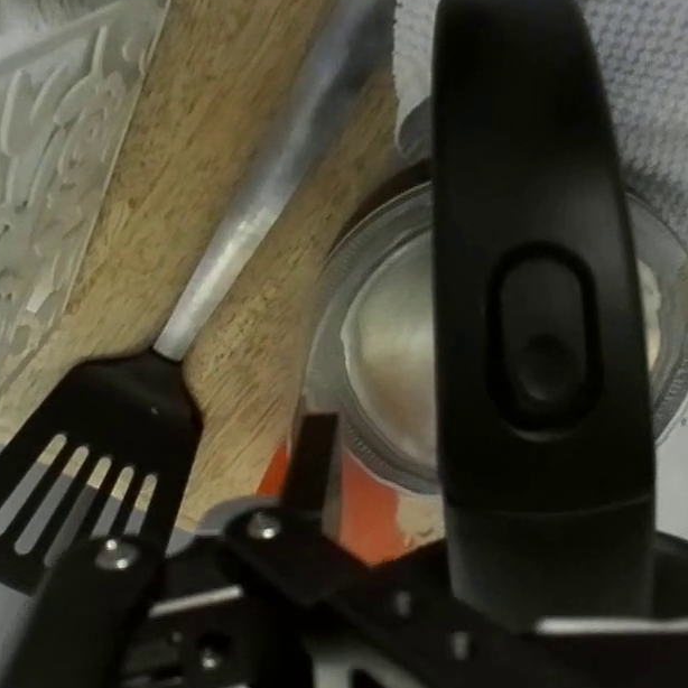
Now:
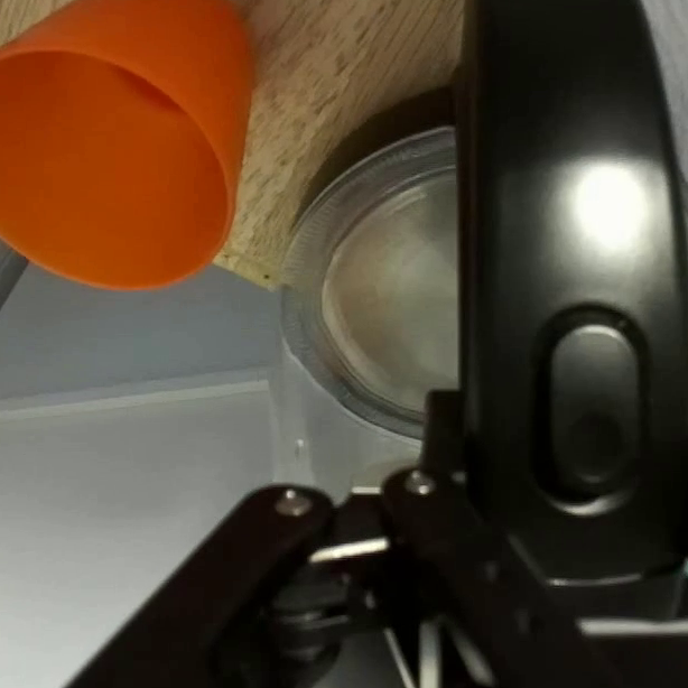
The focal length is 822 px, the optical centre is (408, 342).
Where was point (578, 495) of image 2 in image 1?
moved
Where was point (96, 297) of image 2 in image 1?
hidden
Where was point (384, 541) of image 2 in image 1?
on the gripper
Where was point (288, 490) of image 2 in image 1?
on the gripper
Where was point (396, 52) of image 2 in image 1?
hidden
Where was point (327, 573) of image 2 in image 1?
on the gripper
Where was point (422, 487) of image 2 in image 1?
on the gripper
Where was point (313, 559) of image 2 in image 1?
on the gripper
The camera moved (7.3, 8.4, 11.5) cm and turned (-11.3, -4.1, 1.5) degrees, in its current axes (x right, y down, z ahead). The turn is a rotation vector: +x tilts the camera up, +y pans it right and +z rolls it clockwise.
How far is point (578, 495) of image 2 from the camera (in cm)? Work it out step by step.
Match in image 1: it moved, so can't triangulate
Depth ≈ 13.5 cm
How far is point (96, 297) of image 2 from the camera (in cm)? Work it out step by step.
Match in image 1: hidden, so can't triangulate
Depth ≈ 62.3 cm
